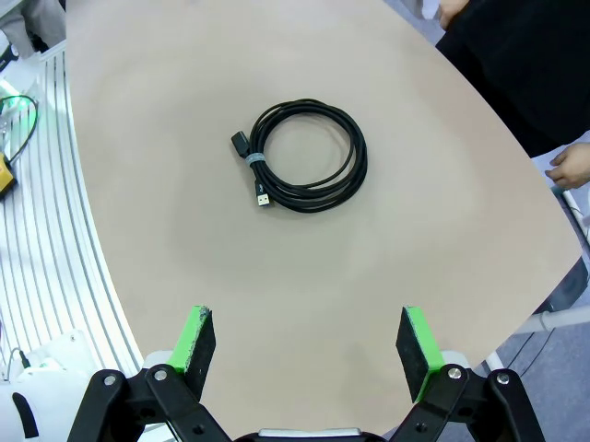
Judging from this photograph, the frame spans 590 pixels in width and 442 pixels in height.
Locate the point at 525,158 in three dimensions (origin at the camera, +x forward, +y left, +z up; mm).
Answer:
(422, -357, 106)

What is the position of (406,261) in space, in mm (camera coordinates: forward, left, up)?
(363, -125, -40)

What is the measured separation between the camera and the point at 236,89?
436 millimetres

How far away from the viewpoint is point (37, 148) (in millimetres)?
570

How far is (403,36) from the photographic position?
49.4 centimetres

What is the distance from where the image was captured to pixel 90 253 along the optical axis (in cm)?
49.8

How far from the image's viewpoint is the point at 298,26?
0.489m

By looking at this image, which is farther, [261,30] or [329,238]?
[261,30]

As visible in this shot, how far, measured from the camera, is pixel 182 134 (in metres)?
0.408

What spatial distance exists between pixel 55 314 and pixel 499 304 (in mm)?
681

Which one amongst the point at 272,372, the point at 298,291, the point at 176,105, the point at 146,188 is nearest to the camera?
the point at 272,372

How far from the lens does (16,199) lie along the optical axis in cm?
53.0

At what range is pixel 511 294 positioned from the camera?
0.353m

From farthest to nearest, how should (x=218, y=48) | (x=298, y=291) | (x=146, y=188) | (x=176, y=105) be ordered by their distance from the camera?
1. (x=218, y=48)
2. (x=176, y=105)
3. (x=146, y=188)
4. (x=298, y=291)

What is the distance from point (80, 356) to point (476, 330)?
0.573 meters

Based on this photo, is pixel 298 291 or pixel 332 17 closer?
pixel 298 291

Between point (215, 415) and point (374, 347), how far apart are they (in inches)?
7.22

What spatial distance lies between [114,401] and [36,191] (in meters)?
0.680

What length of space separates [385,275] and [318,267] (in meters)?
0.076

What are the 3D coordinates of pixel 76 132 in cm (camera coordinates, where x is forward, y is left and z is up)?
(41.0, 33.1, 14.3)

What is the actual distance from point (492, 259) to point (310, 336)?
24.7cm

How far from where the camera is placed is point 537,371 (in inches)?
43.95

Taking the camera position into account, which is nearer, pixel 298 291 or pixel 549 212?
pixel 298 291
